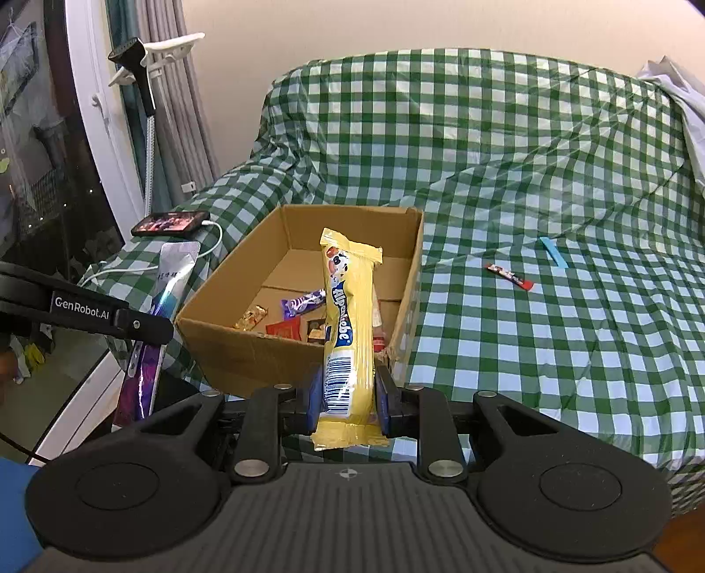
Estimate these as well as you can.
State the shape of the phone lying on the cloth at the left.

The phone is a flat rectangle.

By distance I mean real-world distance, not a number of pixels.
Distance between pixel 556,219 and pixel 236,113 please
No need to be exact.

My estimate is 1.06 meters.

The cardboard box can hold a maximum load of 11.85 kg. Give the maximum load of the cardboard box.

11.85 kg

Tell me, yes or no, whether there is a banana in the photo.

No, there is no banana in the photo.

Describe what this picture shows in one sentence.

A black gripper holds a long yellow candy pack in front of an open cardboard box of wrapped snacks, with a green and white checked cloth spread behind it.

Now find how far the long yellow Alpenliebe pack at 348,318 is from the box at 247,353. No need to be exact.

Just about 0.25 meters.

